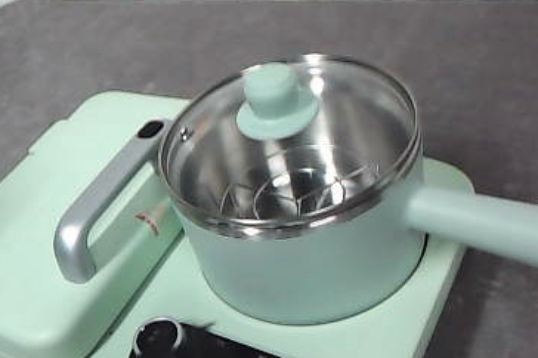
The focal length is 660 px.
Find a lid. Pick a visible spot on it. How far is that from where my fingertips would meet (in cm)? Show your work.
Where the fingertips would meet: at (185, 353), depth: about 12.3 cm
Lid: at (291, 147), depth: about 40.3 cm
Ahead = object depth - fingertip depth = 40.3 - 12.3 = 28.0 cm
Right of the fingertips: about 6.7 cm
Down from the fingertips: about -5.7 cm
Straight-line distance = sqrt(ahead^2 + right^2 + down^2) = sqrt(28.0^2 + 6.7^2 + (-5.7)^2) = 29.3 cm
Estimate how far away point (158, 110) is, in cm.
56.5
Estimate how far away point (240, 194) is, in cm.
40.7
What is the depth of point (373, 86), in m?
0.411
